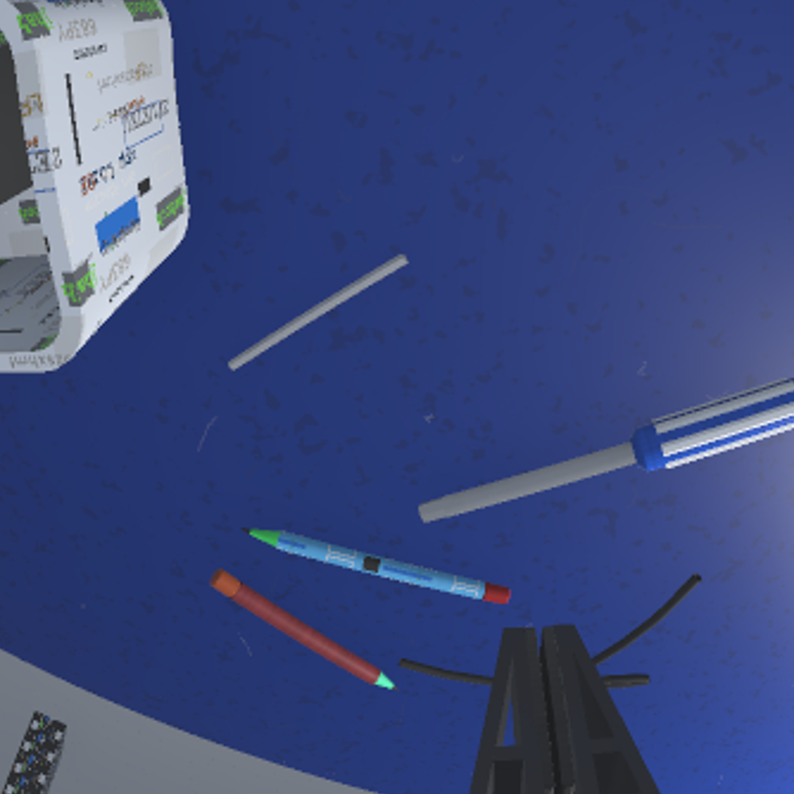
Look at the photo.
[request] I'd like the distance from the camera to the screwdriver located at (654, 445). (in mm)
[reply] 231 mm or so.
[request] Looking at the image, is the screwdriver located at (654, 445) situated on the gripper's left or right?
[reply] I'd say right.
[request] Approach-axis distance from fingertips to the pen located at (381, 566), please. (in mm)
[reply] That'd be 136 mm.
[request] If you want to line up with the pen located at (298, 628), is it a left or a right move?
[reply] For the pen located at (298, 628), it's left.
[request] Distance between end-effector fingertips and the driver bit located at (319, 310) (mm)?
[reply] Distance is 149 mm.
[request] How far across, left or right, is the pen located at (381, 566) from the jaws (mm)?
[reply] Roughly 42 mm to the left for the pen located at (381, 566).
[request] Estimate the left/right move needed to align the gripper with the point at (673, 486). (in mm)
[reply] That's 78 mm to the right.
